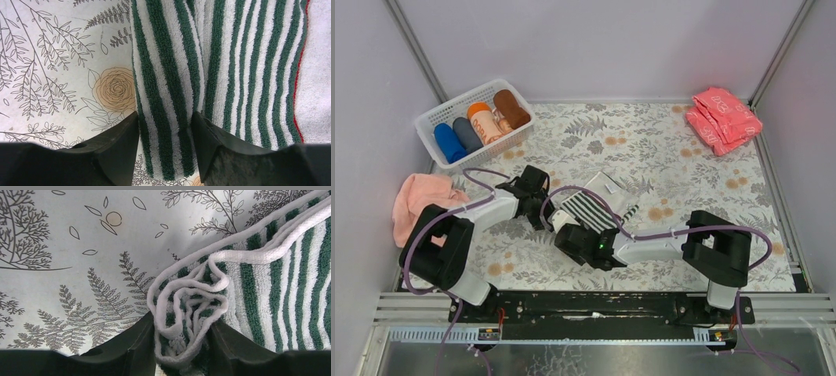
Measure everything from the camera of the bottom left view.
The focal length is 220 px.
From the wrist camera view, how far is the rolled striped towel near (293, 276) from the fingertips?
It measures 8.1cm.
